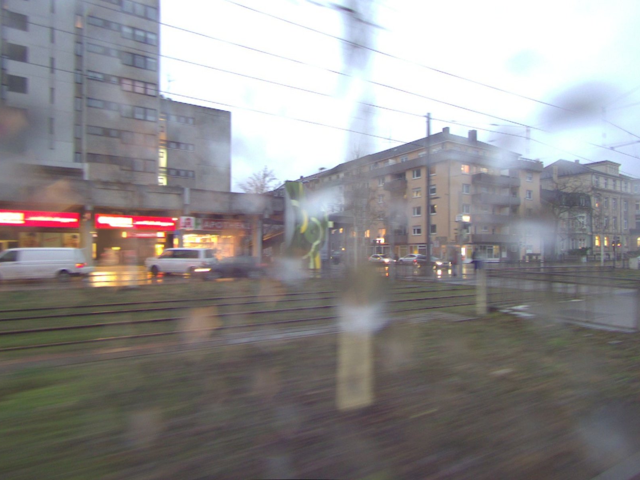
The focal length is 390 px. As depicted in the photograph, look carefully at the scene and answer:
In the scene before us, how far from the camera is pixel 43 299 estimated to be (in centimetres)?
1000

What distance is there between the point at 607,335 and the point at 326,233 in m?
34.3

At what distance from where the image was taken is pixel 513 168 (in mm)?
62715

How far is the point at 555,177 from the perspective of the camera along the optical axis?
270 ft

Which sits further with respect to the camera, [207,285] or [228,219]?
[228,219]

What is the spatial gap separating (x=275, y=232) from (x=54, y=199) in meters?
27.9

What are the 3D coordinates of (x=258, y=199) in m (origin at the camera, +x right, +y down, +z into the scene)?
(-5.68, -3.59, 36.02)

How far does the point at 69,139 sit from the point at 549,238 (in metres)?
73.2

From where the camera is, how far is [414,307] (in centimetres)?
939

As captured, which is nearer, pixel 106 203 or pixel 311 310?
pixel 311 310

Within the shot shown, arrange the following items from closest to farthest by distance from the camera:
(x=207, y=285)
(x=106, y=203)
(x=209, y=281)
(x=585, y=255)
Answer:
1. (x=207, y=285)
2. (x=209, y=281)
3. (x=106, y=203)
4. (x=585, y=255)

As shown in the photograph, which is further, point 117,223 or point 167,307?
point 117,223

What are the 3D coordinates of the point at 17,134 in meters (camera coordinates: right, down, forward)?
(-27.40, -9.18, 34.40)

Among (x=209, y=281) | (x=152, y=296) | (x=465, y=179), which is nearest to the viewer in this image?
(x=152, y=296)

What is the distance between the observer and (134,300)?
10341 mm

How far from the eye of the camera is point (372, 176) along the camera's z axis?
226 feet

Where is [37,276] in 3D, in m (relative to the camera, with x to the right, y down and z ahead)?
(-16.03, 1.98, 21.56)

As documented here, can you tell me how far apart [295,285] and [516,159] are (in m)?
57.9

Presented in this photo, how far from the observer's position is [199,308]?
916 centimetres

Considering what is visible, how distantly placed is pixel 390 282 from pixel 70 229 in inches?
1190

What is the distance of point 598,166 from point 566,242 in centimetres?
2178

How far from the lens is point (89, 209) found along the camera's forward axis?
2972 cm

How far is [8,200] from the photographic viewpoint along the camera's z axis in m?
31.1
